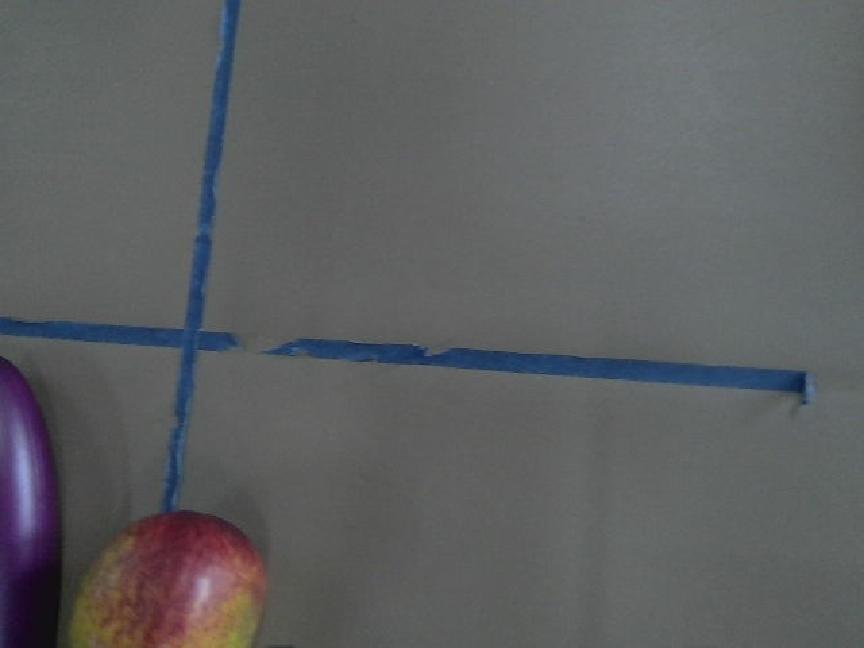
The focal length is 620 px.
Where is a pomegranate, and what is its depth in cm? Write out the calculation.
Position in the image: (170, 589)
Edge pixels: (85, 579), (266, 579)
Span in pixels = 266 - 85 = 181 px
Actual span ≈ 7.9 cm
Depth = focal length × actual span / span in pixels = 620 × 7.9 / 181 = 27.1 cm
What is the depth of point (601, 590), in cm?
29.0
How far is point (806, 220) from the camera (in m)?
0.301
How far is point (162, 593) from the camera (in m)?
0.268
